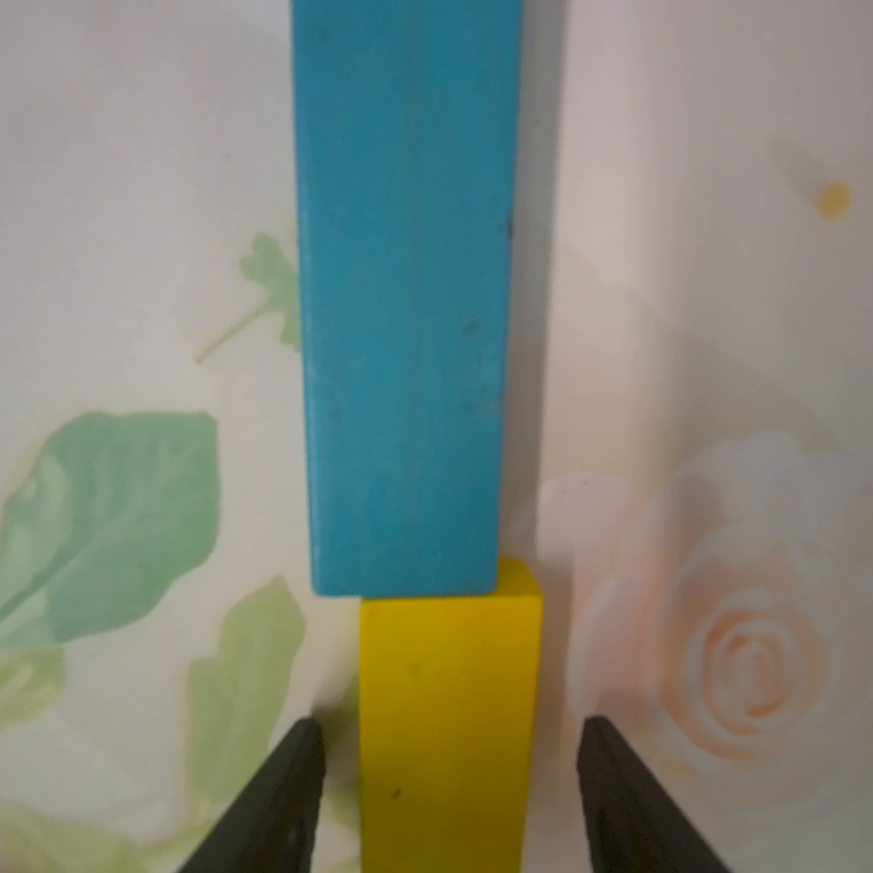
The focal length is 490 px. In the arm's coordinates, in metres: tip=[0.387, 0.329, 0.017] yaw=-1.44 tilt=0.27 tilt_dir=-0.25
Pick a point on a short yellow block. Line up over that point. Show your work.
Short yellow block: pixel (450, 717)
Where the gripper would land: (456, 725)
Error right in the picture ~ -0.003 m
Error up in the picture ~ 0.010 m
Picture right, in the arm's axes = (cos(yaw), sin(yaw)) = (cos(-1.44), sin(-1.44)) = (0.130, -0.991)
Picture up, in the arm's axes = (-sin(yaw), cos(yaw)) = (0.991, 0.130)
Move = error right * picture right + error up * picture up = -0.003 * (0.130, -0.991) + 0.010 * (0.991, 0.130) = (0.010, 0.004) m
Goal = tip + move = (0.387, 0.329) + (0.010, 0.004) = (0.397, 0.333) m
Length of the move = sqrt(0.010**2 + 0.004**2) = 0.011 m
Already lined up (within 0.02 m)? 0.011 < 0.02, so yes
